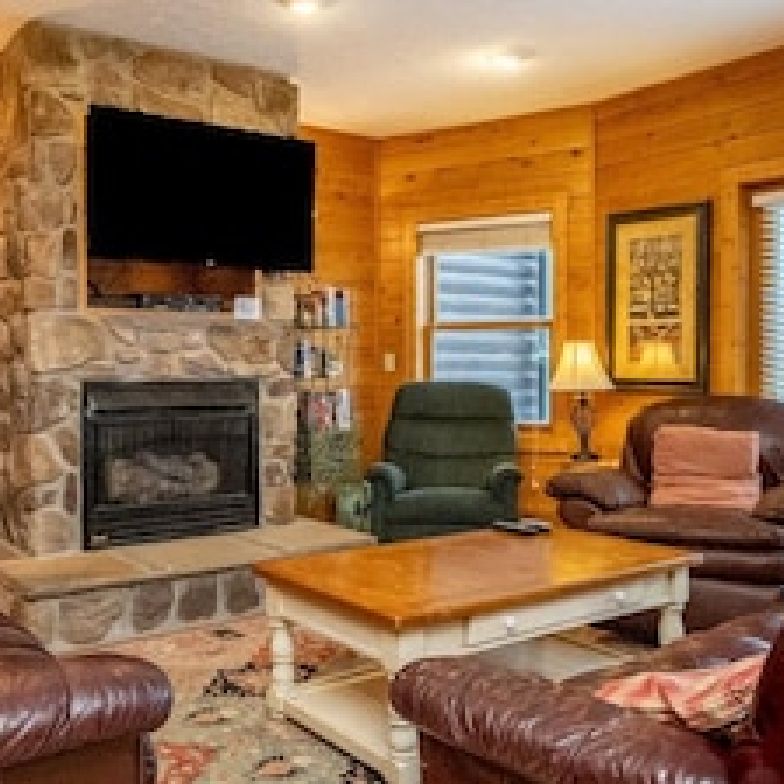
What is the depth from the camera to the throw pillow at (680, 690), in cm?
147.0
